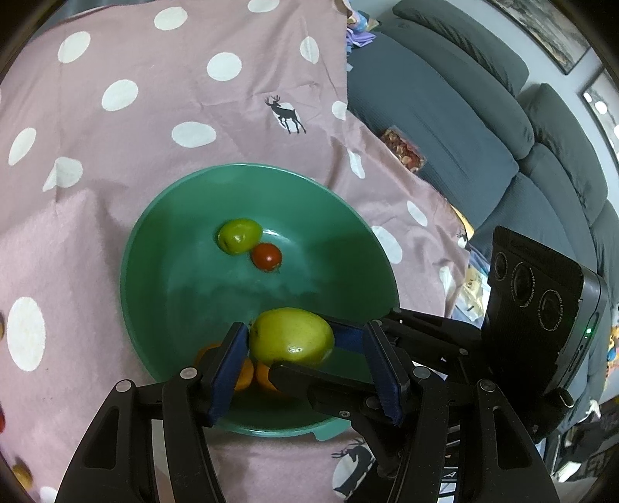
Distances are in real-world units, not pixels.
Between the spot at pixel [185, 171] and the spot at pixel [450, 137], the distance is 640 mm.
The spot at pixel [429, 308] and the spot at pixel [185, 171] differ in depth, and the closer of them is the spot at pixel [185, 171].
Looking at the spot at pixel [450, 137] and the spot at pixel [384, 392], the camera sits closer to the spot at pixel [384, 392].
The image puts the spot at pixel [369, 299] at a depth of 215 mm.
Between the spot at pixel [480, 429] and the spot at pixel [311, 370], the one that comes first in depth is the spot at pixel [480, 429].
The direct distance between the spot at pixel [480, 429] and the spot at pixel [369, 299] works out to 172 mm.
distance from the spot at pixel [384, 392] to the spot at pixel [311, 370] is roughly 34 mm
